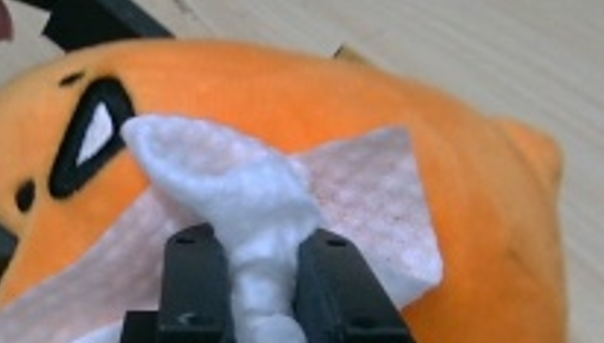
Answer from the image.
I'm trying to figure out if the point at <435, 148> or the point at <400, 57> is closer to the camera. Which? The point at <435, 148>.
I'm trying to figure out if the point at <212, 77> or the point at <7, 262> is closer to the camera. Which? The point at <7, 262>.
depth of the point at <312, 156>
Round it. 4 inches.
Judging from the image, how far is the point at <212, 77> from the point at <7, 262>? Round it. 2 inches.
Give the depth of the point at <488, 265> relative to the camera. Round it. 4 inches.
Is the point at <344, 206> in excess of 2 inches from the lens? Yes.
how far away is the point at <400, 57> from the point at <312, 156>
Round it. 9 inches.
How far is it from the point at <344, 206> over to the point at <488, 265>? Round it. 1 inch.
